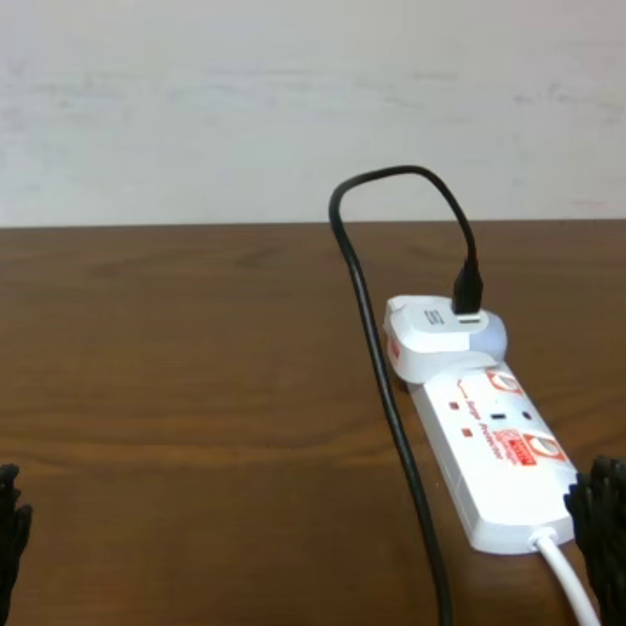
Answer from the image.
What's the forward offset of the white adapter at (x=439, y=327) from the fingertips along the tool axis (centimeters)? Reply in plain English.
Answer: Moving straight along its axis, the tool tip reaches the level of the white adapter at (x=439, y=327) after 25.6 cm.
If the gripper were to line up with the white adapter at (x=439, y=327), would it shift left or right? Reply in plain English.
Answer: To center on the white adapter at (x=439, y=327), the arm must translate right.
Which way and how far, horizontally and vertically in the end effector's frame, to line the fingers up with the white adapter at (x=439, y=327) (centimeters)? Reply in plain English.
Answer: To line the gripper up with the white adapter at (x=439, y=327) in its own frame, it should move 9.7 cm to the right and 9.0 cm down.
